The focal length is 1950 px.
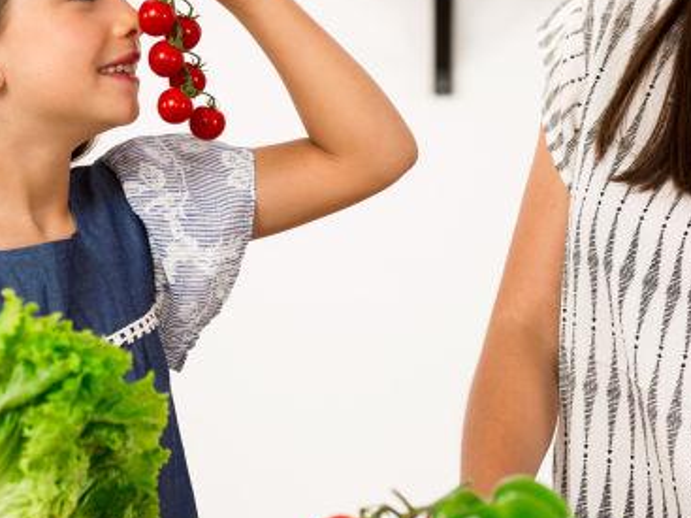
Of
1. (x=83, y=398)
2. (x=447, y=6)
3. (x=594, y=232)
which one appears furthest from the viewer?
(x=447, y=6)

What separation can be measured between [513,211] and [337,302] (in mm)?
421

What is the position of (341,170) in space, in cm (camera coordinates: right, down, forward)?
(0, -10, 215)

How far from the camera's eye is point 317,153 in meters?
2.15

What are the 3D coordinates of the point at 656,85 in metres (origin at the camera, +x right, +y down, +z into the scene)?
(0.33, -0.18, 2.07)

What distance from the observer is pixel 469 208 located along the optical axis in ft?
13.6

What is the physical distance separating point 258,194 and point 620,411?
0.45m

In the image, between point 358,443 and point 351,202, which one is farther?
point 358,443

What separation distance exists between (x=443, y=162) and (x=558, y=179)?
80.2 inches

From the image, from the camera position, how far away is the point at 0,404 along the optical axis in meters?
1.55

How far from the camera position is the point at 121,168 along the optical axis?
2.11 meters

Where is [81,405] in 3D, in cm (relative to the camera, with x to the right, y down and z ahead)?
(-21, 12, 157)

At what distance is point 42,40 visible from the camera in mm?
1997

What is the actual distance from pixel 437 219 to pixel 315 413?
492mm

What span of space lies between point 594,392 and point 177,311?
0.45m

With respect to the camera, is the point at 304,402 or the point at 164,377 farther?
the point at 304,402

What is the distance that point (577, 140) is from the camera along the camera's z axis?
210 cm

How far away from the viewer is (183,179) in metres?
2.10

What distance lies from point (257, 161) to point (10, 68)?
30cm

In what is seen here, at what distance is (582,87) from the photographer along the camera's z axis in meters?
2.12

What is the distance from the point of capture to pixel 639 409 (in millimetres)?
2033

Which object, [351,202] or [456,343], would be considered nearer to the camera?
[351,202]

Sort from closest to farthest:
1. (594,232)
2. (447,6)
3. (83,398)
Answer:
1. (83,398)
2. (594,232)
3. (447,6)
